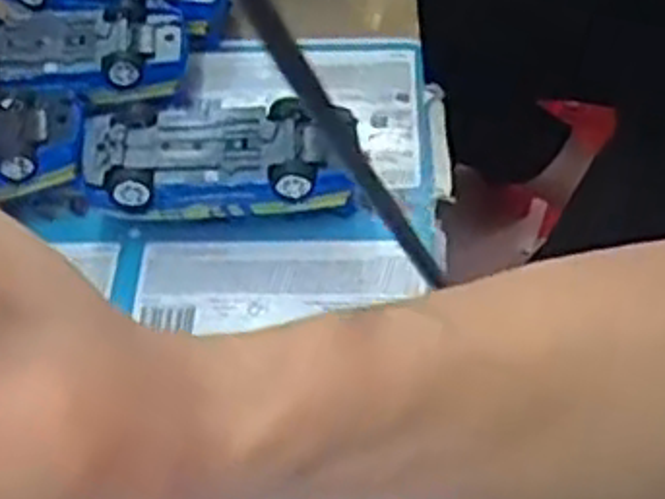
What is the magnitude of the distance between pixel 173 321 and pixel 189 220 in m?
0.051

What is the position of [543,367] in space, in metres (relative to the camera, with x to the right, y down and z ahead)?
(0.056, 0.032, 0.294)

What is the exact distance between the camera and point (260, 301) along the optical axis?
0.499 m

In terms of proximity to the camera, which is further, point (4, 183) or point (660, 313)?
point (4, 183)

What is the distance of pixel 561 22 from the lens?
40.45 inches

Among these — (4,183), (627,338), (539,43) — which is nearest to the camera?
(627,338)

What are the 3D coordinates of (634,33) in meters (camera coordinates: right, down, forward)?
(0.277, -0.198, 1.014)

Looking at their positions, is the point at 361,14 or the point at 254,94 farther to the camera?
the point at 361,14

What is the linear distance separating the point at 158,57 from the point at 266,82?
6.7 cm

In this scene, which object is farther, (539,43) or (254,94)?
(539,43)

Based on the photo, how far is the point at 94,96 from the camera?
1.845 ft

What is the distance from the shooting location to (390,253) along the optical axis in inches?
20.20

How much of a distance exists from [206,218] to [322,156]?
62 mm

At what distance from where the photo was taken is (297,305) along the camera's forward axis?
50.0cm

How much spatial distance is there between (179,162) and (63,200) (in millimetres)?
77

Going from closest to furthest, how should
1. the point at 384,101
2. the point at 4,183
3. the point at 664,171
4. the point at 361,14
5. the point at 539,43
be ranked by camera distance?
the point at 4,183
the point at 384,101
the point at 361,14
the point at 664,171
the point at 539,43

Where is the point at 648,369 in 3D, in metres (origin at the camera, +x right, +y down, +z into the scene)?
(0.090, 0.034, 0.317)

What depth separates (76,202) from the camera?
0.540 meters

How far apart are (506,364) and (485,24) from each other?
816 mm

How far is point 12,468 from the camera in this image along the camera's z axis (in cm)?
15.5

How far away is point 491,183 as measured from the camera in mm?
1176

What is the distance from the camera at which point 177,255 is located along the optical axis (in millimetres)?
518

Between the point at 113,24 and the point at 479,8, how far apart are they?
1.794 ft
